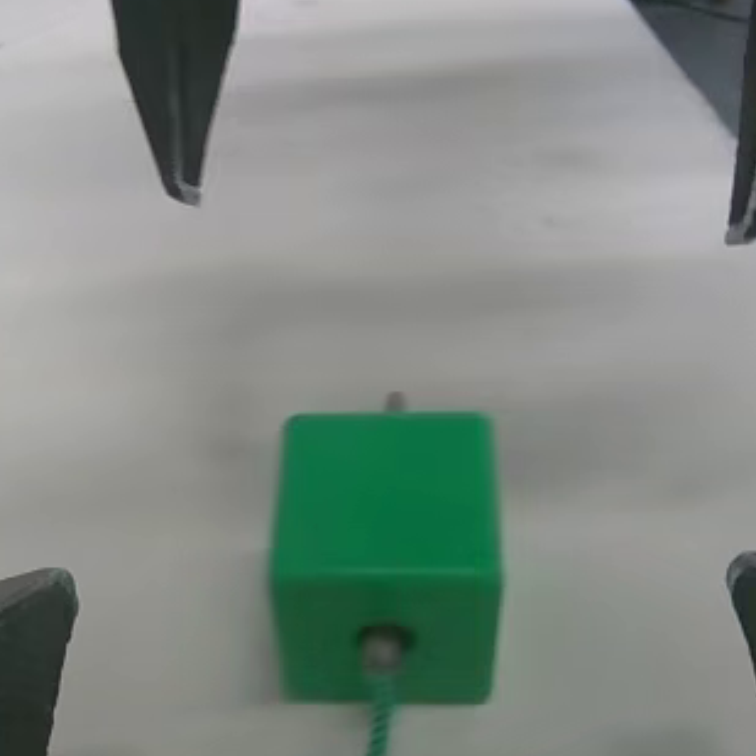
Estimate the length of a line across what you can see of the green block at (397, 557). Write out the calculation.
Physical span ≈ 2.7 cm
Opposite edges: (272, 557), (500, 557)
Span in the image = 500 - 272 = 228 px
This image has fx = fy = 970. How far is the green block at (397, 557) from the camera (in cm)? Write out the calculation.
Depth = focal length · physical span / span in the image = 970 · 2.7 / 228 = 11.5 cm
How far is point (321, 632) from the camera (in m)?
0.123
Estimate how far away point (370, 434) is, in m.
0.132
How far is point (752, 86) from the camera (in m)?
0.112
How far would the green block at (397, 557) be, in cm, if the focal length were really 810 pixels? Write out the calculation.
Depth = focal length · physical span / span in the image = 810 · 2.7 / 228 = 9.6 cm
